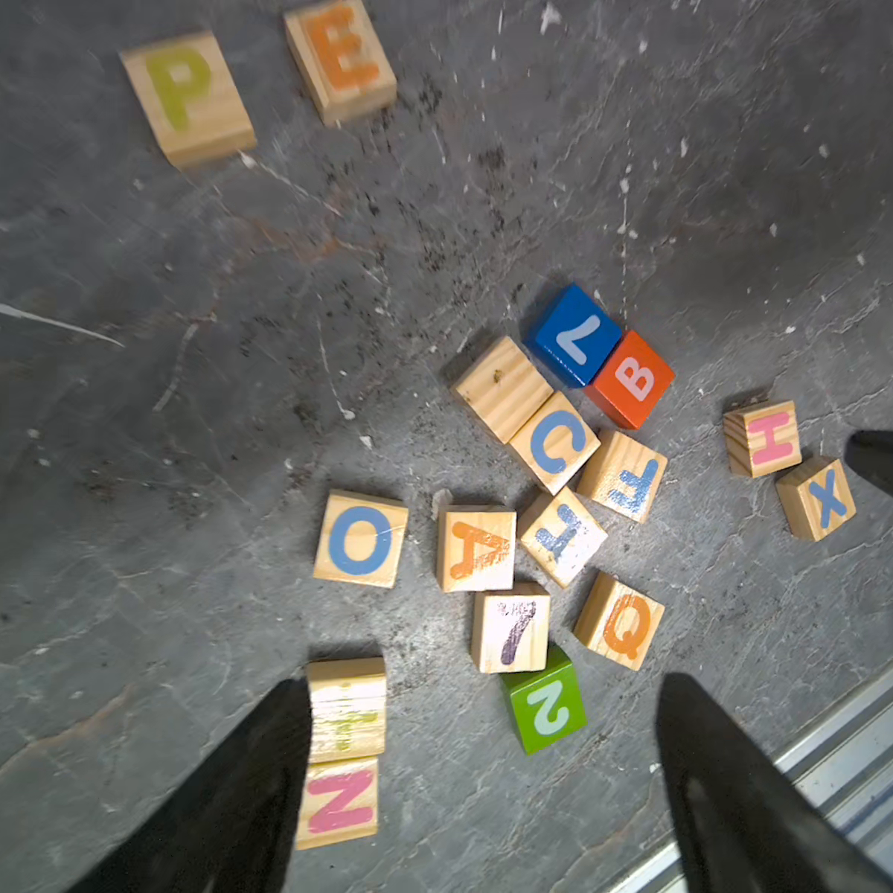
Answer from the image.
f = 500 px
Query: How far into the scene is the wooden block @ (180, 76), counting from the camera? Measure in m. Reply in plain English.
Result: The wooden block @ (180, 76) appears at a camera distance of 0.165 m.
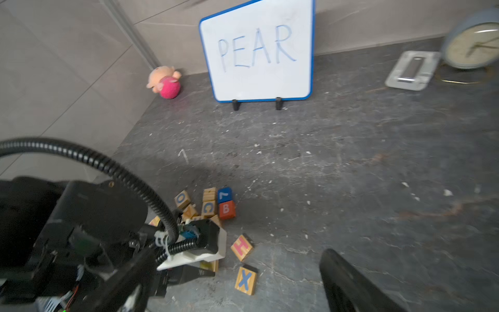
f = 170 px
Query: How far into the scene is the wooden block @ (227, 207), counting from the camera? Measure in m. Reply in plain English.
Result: The wooden block @ (227, 207) appears at a camera distance of 0.366 m.
